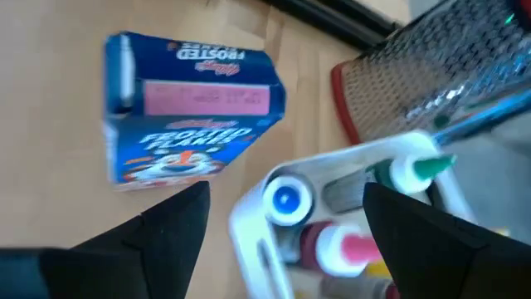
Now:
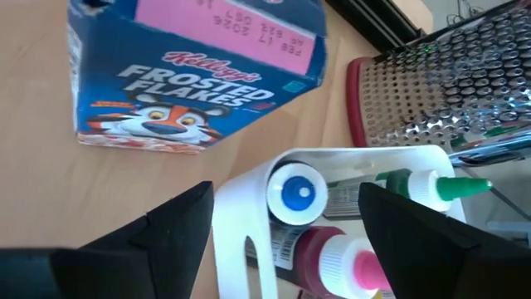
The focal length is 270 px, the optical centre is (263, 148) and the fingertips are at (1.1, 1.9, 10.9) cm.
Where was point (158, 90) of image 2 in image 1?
[168, 145]
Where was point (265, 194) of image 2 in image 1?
[263, 205]
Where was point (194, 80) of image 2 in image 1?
[191, 133]
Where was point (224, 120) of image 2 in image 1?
[222, 153]
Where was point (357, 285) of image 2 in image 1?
[347, 262]
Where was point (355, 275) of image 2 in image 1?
[343, 254]
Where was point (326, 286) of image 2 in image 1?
[325, 267]
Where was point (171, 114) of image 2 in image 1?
[181, 157]
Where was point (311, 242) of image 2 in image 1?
[308, 236]
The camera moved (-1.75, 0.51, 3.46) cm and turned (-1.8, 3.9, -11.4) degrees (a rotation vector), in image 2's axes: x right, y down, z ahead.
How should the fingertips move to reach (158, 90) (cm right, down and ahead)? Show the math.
In image 1: (168, 145)
Lens distortion: small
With the camera's turn undone = (168, 145) rotated by (1.8, -3.9, 11.4) degrees = (150, 115)
Shift in y = 115 − 90 = 25 px
Pixels from centre = 115 − 148 = -33 px
Depth = (focal length × move down − pixels from centre × move ahead) / shift = (270 × 0.51 − (-33) × 3.46) / 25 = (137.7 − (-114.18)) / 25 = 251.88 / 25 = 10.1 cm
Right of the camera = (x − centre x) × depth / focal length = (158 − 263) × 10.1 / 270 = -3.9 cm
Down from the camera = (y − centre y) × depth / focal length = (90 − 148) × 10.1 / 270 = -2.2 cm
From the fingertips = (right, down, depth) − fingertips = (-3.9, -2.2, 10.1) − (1.1, 1.9, 10.9) = (-5.0, -4.1, -0.8) cm
Between the fingers? no
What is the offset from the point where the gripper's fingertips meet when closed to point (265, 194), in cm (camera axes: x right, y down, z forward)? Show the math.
In image 1: (263, 205)
Lens distortion: small
With the camera's turn undone = (263, 205) rotated by (1.8, -3.9, 11.4) degrees = (234, 194)
Shift in x = 234 − 265 = -31 px
Pixels from centre = 234 − 263 = -29 px
Depth = (focal length × move right − pixels from centre × move ahead) / shift = (270 × (-1.75) − (-29) × 3.46) / (-31) = (-472.5 − (-100.34)) / (-31) = -372.16 / (-31) = 12.0 cm
Right of the camera = (x − centre x) × depth / focal length = (265 − 263) × 12.0 / 270 = 0.1 cm
Down from the camera = (y − centre y) × depth / focal length = (194 − 148) × 12.0 / 270 = 2.0 cm
From the fingertips = (right, down, depth) − fingertips = (0.1, 2.0, 12.0) − (1.1, 1.9, 10.9) = (-1.0, 0.1, 1.1) cm
Between the fingers? maybe
